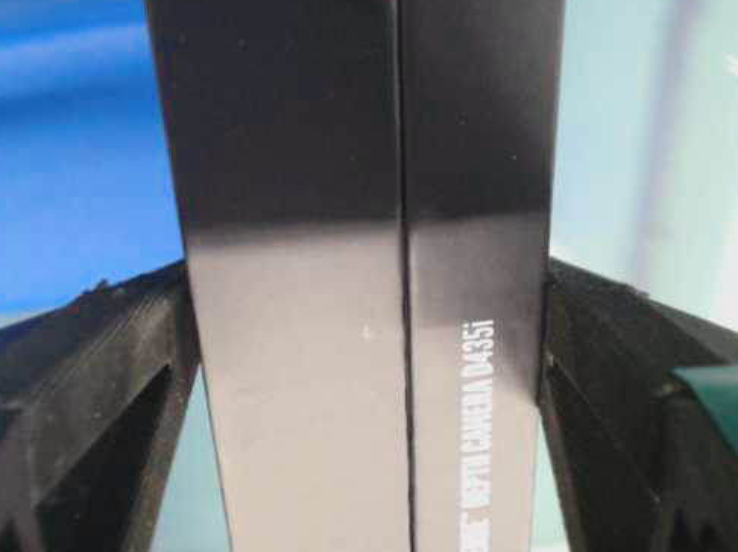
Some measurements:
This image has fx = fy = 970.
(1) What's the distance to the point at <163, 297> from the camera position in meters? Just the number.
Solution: 0.145
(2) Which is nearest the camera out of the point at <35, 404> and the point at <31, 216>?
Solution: point at <35, 404>
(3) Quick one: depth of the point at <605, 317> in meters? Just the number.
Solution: 0.128
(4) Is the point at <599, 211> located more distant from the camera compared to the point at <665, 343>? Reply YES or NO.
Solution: YES
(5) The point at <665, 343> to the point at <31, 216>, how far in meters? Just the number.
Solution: 0.216
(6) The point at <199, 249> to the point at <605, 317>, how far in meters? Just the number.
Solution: 0.054
